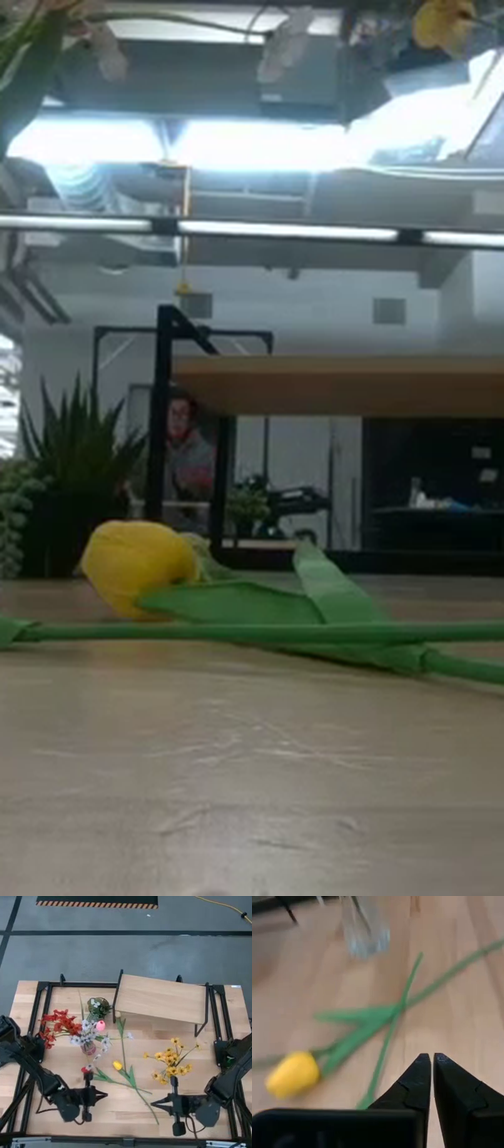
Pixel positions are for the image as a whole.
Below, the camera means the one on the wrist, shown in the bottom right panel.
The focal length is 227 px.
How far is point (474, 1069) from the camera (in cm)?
19.1
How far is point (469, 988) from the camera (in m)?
0.249
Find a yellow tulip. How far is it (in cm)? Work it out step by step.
Position in the image: (292, 1074)
Opposite edges: (283, 1059), (300, 1093)
Apparent span = sqrt((300 - 283)**2 + (1093 - 1059)**2) = 38 px
Actual span ~ 3.4 cm
Distance = focal length * actual span / apparent span = 227 * 3.4 / 38 = 20.3 cm
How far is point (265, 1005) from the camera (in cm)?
32.5
